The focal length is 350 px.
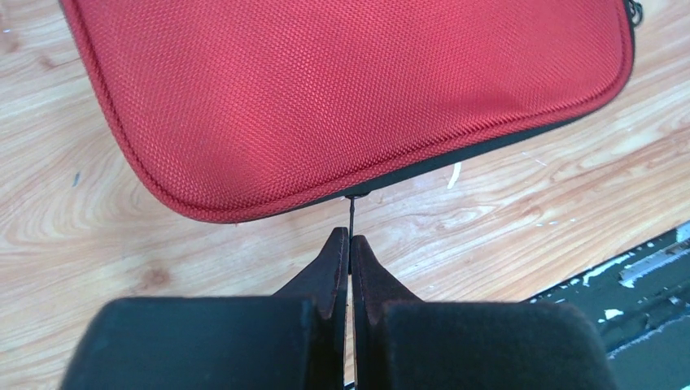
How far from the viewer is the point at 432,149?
0.433 ft

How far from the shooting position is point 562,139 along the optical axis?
0.839 ft

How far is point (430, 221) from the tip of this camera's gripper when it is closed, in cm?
10.7

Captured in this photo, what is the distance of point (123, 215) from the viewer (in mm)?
211

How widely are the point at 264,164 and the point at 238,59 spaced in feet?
0.128

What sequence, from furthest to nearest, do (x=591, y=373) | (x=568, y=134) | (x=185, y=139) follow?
(x=568, y=134) → (x=185, y=139) → (x=591, y=373)

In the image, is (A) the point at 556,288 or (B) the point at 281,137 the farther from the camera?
(A) the point at 556,288

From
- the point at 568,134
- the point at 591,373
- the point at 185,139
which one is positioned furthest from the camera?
the point at 568,134

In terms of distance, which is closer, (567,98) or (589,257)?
(567,98)

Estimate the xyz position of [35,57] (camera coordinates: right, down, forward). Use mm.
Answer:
(-184, -83, 203)

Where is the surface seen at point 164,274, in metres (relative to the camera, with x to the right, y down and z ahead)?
(-0.115, 0.047, 0.215)

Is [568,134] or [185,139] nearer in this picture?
[185,139]

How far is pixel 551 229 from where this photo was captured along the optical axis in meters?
0.255

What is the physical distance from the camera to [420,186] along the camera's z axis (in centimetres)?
24.0

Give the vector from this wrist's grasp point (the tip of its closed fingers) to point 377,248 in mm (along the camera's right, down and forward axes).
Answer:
(19, 15, 86)

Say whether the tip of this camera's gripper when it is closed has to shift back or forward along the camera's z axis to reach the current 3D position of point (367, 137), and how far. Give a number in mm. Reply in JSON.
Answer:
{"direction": "back", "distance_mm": 19}

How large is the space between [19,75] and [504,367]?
11.08 inches

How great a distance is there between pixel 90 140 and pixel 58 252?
0.226ft

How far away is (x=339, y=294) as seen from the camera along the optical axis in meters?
0.084

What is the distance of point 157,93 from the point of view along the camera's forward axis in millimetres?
122

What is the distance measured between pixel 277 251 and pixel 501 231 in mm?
156

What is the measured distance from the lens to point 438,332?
0.033m

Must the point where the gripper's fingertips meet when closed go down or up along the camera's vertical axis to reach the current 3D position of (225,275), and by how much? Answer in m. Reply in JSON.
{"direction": "down", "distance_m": 0.030}

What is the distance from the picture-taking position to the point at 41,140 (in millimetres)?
204

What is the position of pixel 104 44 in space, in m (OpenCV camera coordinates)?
(-0.085, -0.053, 0.119)

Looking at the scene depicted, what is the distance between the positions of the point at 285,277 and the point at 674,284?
0.300 m
